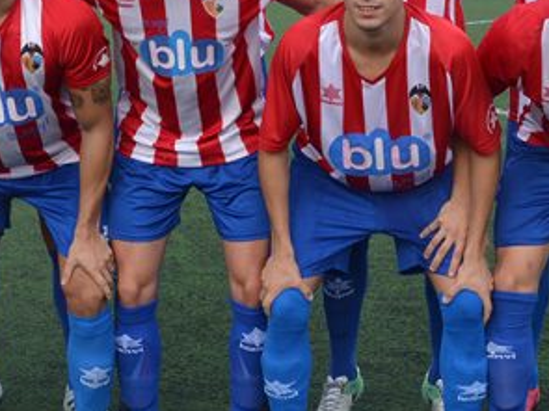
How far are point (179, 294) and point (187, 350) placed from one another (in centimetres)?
61

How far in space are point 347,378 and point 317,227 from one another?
0.66m

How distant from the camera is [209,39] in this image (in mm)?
3494

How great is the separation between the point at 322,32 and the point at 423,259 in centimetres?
72

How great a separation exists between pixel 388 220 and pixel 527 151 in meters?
0.48

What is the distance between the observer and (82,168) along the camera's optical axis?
3.41 meters

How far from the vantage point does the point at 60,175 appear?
3.58 m

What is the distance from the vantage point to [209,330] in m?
4.66

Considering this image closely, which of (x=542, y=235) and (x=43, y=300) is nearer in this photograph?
(x=542, y=235)

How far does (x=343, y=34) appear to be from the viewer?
3319 mm

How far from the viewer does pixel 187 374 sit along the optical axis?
14.0 ft

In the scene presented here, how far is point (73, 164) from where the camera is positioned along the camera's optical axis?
3.59m

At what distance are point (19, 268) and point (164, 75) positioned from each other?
7.05ft

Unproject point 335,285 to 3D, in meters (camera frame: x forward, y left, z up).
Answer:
(3.83, -0.20, -0.25)

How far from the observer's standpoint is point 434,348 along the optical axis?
12.8 ft

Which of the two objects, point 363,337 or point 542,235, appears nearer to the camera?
point 542,235

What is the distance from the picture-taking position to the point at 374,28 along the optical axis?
3194mm

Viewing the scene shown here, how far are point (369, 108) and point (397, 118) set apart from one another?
83mm

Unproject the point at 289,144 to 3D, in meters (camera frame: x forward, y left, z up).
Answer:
(3.46, -0.04, 0.18)

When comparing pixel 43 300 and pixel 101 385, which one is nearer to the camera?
pixel 101 385

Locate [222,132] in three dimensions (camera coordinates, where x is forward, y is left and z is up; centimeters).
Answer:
(358, 16, 22)
